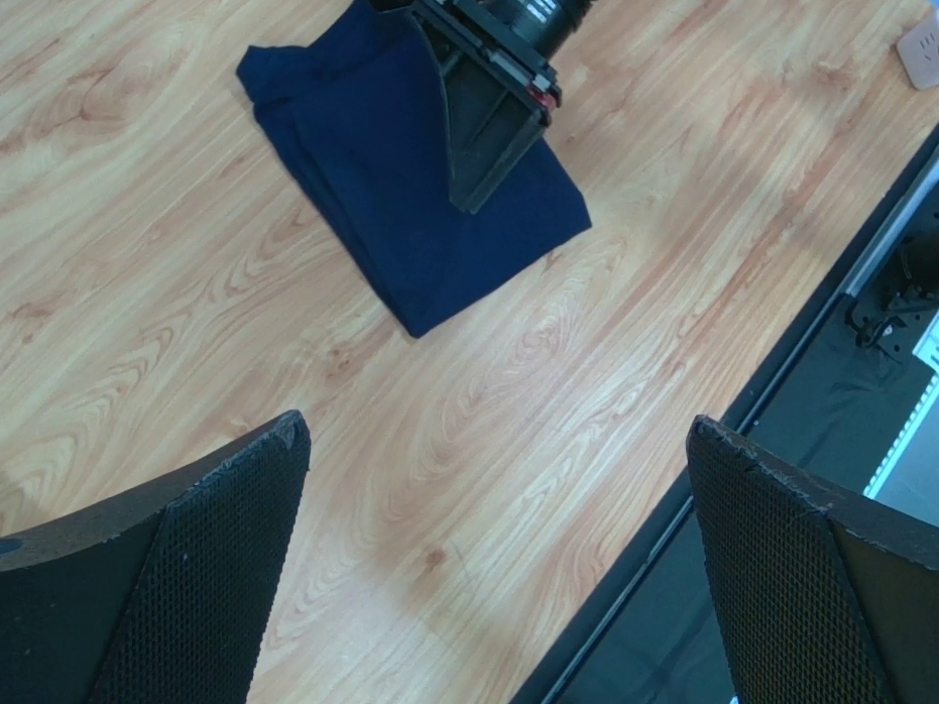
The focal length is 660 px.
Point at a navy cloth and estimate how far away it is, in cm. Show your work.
Location: (343, 92)
Edge pixels: (327, 32), (505, 280)
Size in pixels = √((505 - 327)² + (280 - 32)²) = 305 px
Real size ≈ 26.0 cm
Depth = focal length · real size / size in pixels = 660 · 26.0 / 305 = 56.3 cm
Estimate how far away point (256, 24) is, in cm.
54.4
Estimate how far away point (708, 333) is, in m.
0.580
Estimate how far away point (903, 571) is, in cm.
7.0
